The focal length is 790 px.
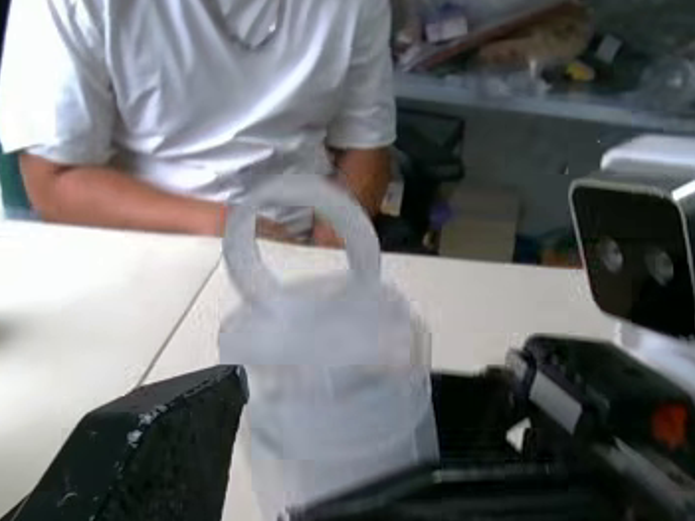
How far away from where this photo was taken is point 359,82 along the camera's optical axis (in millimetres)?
1085

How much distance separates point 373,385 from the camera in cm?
15.5

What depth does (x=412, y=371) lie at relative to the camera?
16.3 cm

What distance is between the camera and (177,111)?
3.307ft

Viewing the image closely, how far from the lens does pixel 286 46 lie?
101.9 centimetres

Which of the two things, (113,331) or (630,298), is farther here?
(113,331)

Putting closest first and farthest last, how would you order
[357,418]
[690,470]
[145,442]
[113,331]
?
1. [145,442]
2. [357,418]
3. [690,470]
4. [113,331]

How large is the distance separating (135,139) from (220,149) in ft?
0.342

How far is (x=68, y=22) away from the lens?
3.140 feet

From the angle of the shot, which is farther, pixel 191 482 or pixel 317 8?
pixel 317 8

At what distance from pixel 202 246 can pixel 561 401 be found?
1.721 ft

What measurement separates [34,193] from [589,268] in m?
0.935

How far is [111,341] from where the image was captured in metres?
0.535

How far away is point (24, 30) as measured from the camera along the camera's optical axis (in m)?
0.978

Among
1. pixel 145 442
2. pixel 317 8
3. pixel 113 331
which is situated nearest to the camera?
pixel 145 442

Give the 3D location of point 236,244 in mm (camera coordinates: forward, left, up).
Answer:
(173, 23, 3)

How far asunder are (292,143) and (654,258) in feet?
2.933

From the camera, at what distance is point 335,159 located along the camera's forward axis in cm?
113.9

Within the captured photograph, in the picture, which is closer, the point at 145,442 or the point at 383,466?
the point at 145,442

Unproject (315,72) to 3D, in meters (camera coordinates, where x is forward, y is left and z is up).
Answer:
(1.031, 0.037, 0.237)

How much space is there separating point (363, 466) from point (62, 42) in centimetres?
91.5

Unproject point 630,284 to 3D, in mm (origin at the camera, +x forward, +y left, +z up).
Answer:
(201, -75, -6)

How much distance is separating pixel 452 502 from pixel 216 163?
91.5cm
